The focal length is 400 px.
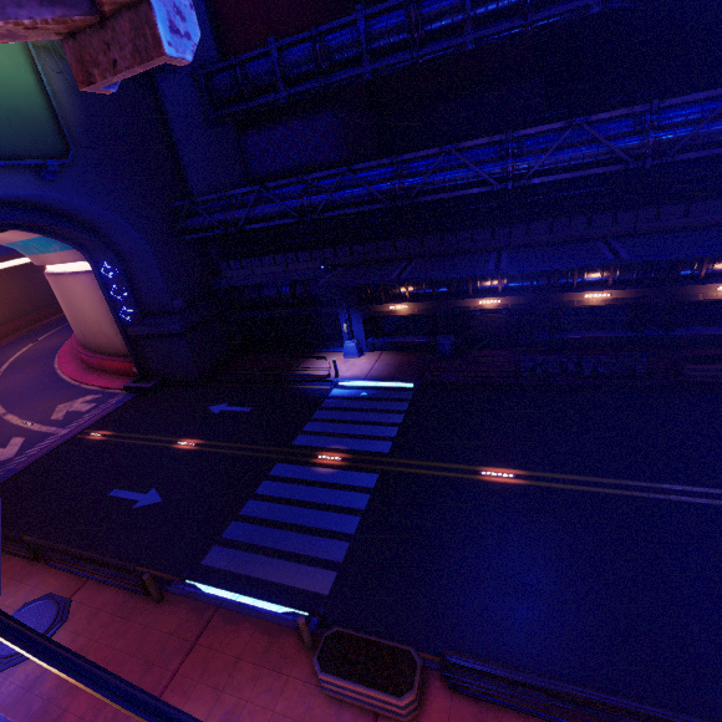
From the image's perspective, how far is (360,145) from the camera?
84.7 ft

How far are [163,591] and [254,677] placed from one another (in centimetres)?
424

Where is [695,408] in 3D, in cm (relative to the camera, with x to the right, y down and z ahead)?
(1289, 187, 1575)

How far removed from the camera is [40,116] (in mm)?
16888

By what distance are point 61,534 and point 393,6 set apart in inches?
1103

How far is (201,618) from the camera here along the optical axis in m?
10.7

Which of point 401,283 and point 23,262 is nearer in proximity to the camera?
point 401,283

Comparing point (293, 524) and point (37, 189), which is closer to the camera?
point (293, 524)

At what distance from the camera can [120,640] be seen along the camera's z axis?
10421 mm

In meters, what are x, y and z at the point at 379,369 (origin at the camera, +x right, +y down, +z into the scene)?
(1.01, 0.50, 22.99)

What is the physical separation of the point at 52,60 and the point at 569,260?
2441cm

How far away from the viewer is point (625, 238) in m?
17.7

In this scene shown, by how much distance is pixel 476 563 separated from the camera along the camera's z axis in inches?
439

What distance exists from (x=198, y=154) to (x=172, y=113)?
96.1 inches

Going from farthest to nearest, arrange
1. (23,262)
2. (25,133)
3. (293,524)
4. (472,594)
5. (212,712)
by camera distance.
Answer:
(23,262) > (25,133) > (293,524) > (472,594) > (212,712)

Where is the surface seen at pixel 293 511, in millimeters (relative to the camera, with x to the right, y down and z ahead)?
(-2442, 5374, 14072)

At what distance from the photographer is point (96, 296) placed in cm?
2711

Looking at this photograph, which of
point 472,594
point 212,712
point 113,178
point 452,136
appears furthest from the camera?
point 452,136

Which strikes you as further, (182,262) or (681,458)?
(182,262)

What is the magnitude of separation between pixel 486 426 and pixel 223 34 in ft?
88.3

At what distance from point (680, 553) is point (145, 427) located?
75.6 ft

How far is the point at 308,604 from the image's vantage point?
10.8m

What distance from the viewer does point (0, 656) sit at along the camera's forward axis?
10.4 metres
